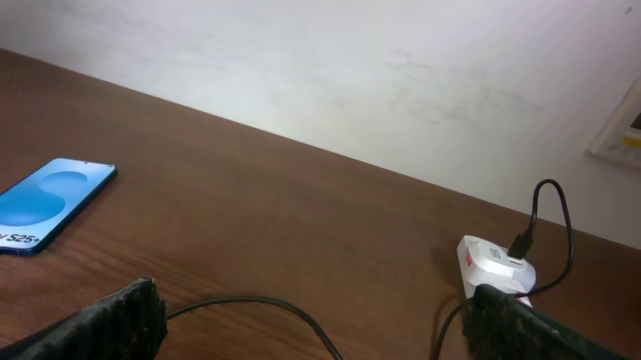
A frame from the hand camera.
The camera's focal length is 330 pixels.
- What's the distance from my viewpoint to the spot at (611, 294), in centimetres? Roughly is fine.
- 44 cm
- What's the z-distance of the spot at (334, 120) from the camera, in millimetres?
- 619 mm
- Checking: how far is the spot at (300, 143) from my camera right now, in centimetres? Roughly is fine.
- 65 cm
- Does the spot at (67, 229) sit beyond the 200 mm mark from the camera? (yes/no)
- yes
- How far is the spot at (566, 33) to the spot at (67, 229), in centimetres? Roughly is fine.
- 70 cm
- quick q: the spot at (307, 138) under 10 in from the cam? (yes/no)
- no
